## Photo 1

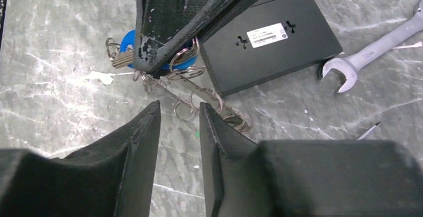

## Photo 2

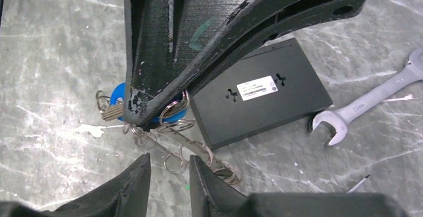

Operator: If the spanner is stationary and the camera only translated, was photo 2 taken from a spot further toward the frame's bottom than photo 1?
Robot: no
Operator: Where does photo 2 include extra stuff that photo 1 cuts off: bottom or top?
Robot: top
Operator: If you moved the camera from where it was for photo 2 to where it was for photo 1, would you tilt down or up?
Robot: down
